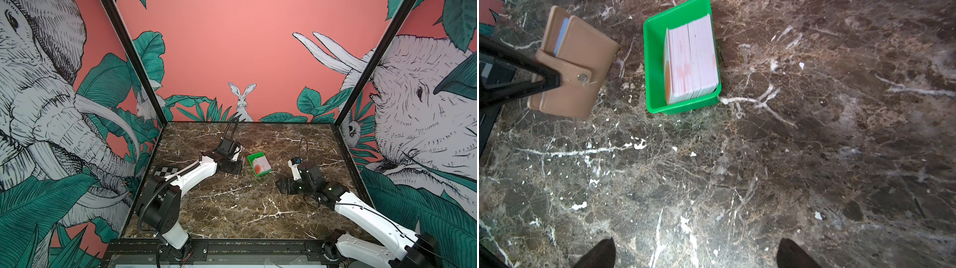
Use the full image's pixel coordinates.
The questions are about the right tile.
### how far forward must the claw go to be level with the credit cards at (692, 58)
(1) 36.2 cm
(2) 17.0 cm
2

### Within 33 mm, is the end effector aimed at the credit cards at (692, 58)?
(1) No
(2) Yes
1

